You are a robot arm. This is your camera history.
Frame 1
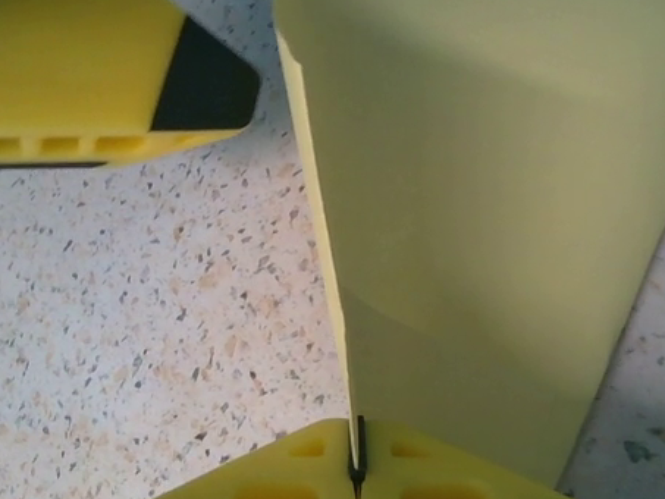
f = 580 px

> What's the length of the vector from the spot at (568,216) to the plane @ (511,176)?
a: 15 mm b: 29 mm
a: 15 mm
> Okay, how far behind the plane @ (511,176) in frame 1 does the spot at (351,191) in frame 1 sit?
21 mm
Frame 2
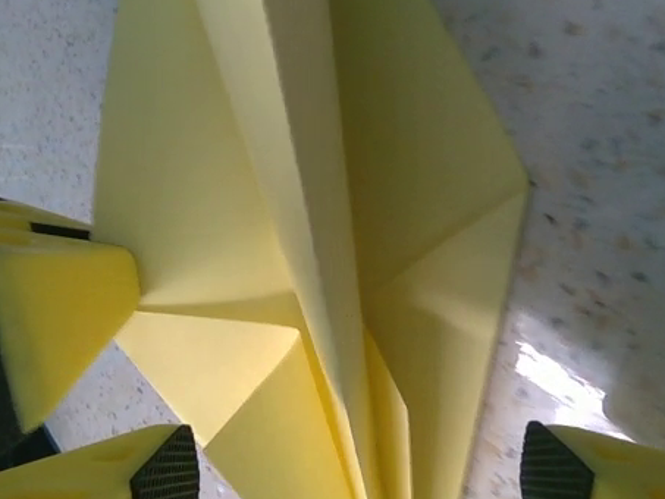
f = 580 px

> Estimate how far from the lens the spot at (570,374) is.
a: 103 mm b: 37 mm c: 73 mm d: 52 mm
a: 103 mm
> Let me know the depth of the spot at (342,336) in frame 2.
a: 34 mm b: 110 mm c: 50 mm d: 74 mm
b: 110 mm
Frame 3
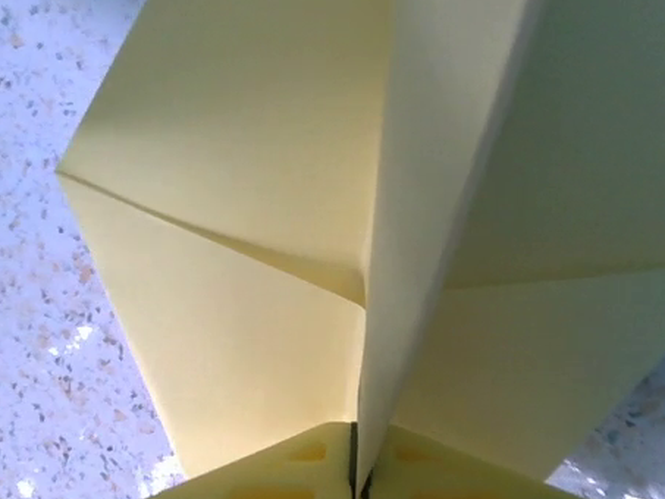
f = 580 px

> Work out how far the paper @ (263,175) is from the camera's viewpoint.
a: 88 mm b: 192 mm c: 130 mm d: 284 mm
a: 88 mm
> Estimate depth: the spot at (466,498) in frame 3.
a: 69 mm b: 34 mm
a: 69 mm
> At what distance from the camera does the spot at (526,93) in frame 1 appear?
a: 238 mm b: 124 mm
b: 124 mm
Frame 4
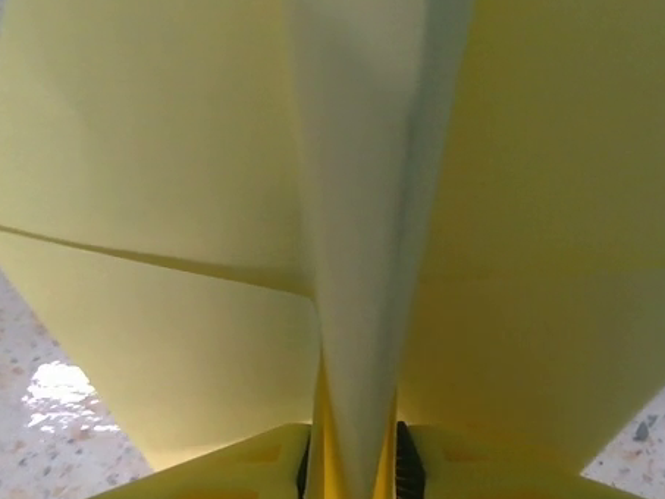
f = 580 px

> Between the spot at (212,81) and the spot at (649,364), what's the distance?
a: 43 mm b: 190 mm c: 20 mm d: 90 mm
d: 90 mm
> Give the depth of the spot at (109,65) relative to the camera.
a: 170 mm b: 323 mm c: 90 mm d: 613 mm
c: 90 mm
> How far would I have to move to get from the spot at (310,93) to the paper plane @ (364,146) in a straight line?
12 mm
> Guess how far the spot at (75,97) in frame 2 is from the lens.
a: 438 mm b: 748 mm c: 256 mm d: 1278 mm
c: 256 mm
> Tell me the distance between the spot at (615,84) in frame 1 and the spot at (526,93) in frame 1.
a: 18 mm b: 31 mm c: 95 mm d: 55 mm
a: 18 mm
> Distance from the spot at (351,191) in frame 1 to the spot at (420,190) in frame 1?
19 mm
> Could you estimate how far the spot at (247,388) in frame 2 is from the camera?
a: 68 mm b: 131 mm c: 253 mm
b: 131 mm
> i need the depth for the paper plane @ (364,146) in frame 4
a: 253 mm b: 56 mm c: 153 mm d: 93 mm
d: 93 mm
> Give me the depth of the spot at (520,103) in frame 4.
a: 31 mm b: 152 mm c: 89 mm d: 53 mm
c: 89 mm
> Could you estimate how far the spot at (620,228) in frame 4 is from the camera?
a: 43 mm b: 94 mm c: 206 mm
b: 94 mm
